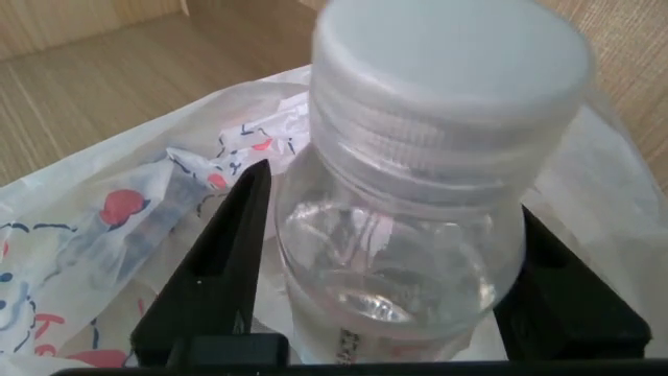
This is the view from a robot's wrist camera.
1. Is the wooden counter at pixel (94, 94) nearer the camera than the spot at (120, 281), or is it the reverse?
the spot at (120, 281)
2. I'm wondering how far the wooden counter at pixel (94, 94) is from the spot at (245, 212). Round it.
33 cm
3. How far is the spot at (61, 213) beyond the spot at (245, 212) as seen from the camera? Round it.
8 cm
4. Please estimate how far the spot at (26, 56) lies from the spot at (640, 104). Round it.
56 cm
